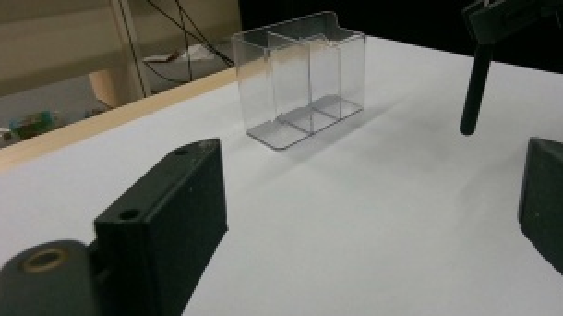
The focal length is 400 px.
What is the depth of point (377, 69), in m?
0.569
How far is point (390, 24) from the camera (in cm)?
122.7
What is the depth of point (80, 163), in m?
0.367
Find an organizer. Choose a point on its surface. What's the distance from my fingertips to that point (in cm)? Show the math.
Where the fingertips would meet: pixel (375, 159), depth ≈ 11.4 cm
Organizer: pixel (299, 56), depth ≈ 35.5 cm
Forward = object depth − fingertip depth = 35.5 − 11.4 = 24.1 cm
Right of the fingertips ≈ -4.6 cm
Down from the fingertips ≈ -7.5 cm
Distance = √(forward² + right² + down²) = √(24.1² + (-4.6)² + (-7.5)²) = 25.7 cm
